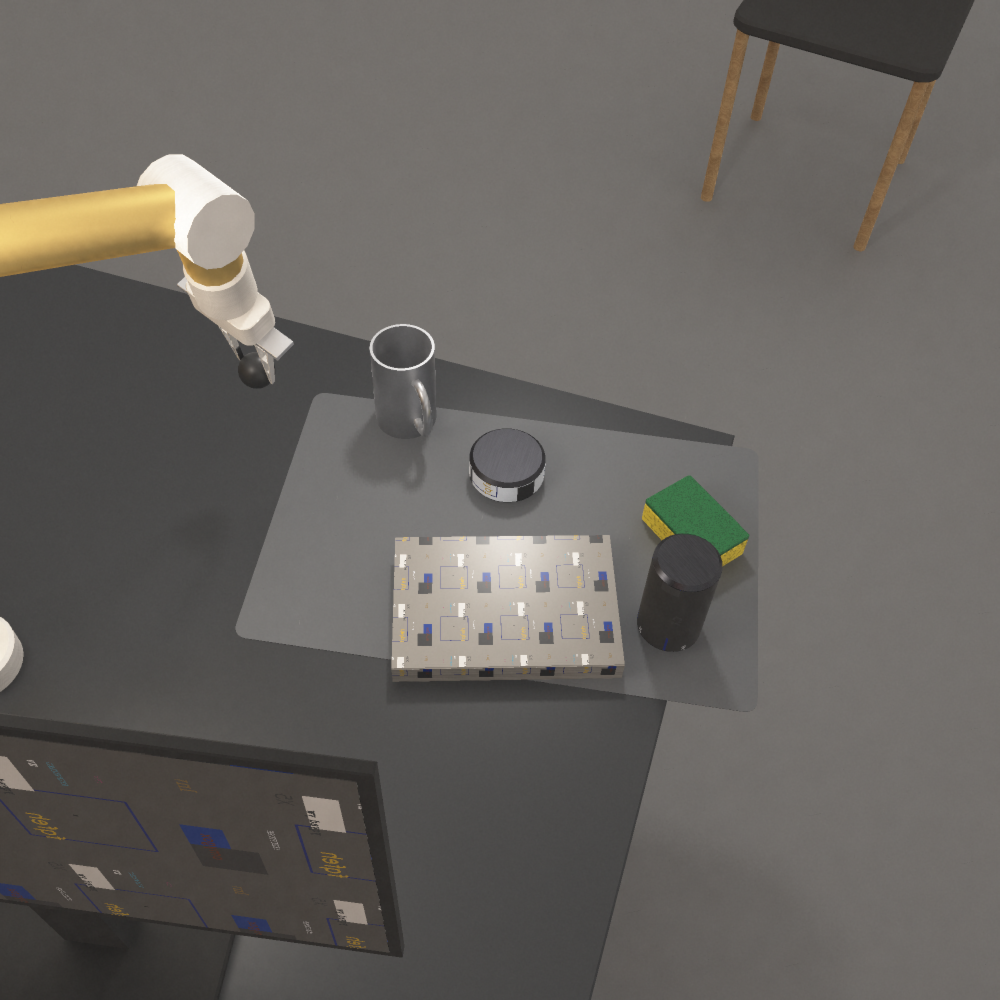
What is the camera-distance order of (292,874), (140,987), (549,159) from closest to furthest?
(292,874) → (140,987) → (549,159)

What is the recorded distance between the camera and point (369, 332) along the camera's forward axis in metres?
2.308

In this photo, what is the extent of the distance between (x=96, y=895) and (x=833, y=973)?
1.186 m

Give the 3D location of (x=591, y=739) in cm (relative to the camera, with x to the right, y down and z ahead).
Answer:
(8.8, 23.0, 103.5)

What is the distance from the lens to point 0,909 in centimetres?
91.5

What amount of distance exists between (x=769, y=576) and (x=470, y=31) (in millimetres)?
1900

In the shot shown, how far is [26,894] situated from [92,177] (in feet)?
7.257

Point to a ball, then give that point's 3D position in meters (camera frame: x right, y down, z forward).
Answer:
[253,371], at (-0.249, -0.130, 1.091)

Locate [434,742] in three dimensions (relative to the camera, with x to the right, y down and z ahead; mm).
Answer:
(-62, 231, 1028)

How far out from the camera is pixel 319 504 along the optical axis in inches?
46.94

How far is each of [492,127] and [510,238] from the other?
1.431 ft

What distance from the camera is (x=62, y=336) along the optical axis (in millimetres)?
1336

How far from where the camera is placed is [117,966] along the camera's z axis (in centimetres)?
89.0

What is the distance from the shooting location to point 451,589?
1100 millimetres

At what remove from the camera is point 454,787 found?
1.002 meters

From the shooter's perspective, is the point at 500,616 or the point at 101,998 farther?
the point at 500,616

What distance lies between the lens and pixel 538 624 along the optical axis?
1.079 metres

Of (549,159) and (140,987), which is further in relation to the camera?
(549,159)
